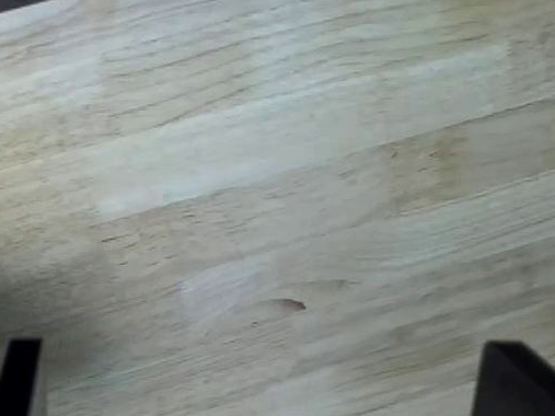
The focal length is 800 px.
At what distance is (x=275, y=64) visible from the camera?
0.51m

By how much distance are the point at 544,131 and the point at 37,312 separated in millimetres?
360

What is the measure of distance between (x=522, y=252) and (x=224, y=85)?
25.9cm

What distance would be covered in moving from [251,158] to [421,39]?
12.8 centimetres

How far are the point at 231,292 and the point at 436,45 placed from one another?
0.666 feet

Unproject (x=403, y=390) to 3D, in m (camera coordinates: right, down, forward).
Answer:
(0.092, 0.138, 0.625)

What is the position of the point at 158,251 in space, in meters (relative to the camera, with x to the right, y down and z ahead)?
(-0.077, 0.028, 0.520)

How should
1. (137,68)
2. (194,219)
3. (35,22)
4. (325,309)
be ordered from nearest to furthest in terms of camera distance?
(35,22) → (137,68) → (194,219) → (325,309)

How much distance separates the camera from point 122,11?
1.531 feet

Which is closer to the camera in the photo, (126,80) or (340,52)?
(126,80)

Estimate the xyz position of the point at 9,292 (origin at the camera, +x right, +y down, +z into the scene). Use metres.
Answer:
(-0.170, 0.054, 0.492)

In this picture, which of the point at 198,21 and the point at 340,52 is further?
the point at 340,52

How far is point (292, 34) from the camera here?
508mm

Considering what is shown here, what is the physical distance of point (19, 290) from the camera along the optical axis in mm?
493

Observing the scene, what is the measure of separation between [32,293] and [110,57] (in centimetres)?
15.7

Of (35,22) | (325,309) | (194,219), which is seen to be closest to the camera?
(35,22)

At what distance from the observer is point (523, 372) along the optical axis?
0.497 feet

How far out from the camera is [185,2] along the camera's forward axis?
479 millimetres

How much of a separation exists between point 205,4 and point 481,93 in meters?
0.20

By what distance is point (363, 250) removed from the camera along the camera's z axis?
0.57 meters

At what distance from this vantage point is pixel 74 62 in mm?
465

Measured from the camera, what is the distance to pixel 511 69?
56.8 cm
